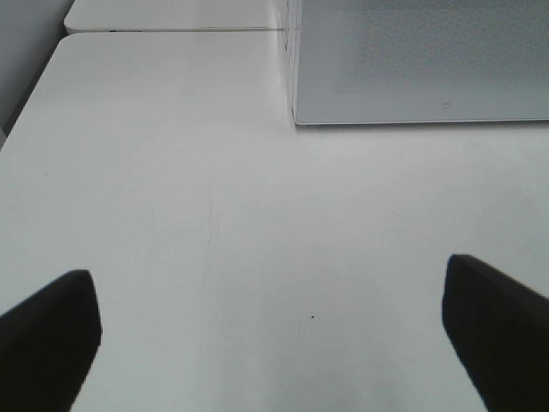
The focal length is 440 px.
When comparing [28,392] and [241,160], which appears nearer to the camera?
[28,392]

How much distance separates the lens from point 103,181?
0.49 m

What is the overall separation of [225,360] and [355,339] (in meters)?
0.11

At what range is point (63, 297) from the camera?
0.10 meters

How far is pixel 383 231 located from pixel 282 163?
0.14 meters

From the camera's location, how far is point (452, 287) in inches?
4.62

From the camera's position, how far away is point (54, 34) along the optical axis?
688mm

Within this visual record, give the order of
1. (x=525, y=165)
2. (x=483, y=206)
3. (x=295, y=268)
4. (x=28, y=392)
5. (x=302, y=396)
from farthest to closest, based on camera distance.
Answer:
1. (x=525, y=165)
2. (x=483, y=206)
3. (x=295, y=268)
4. (x=302, y=396)
5. (x=28, y=392)

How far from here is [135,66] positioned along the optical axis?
62.4 cm

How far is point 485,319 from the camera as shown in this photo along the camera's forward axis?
0.10m

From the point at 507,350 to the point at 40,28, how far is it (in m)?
0.75

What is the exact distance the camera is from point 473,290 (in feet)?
0.35

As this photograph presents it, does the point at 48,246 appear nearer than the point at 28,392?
No

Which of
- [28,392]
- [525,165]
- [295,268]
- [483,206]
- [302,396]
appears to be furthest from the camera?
[525,165]

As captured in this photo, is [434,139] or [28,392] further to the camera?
[434,139]

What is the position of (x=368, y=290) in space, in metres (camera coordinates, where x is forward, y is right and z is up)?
(0.404, 0.085, -0.077)

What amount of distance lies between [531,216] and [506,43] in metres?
0.18

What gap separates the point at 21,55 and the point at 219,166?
0.35 meters

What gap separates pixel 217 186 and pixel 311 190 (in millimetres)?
103

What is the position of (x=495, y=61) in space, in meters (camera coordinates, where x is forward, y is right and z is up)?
(0.465, 0.234, 0.153)

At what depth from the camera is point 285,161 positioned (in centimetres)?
50.6

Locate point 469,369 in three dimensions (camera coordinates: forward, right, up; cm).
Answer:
(11.2, 4.8, -4.0)

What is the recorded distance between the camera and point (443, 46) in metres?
0.45
